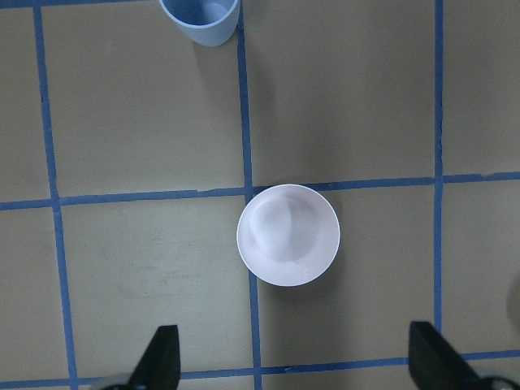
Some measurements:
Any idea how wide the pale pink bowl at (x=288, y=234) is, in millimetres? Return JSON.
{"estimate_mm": 120}
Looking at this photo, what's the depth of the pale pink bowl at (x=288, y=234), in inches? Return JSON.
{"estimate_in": 19}
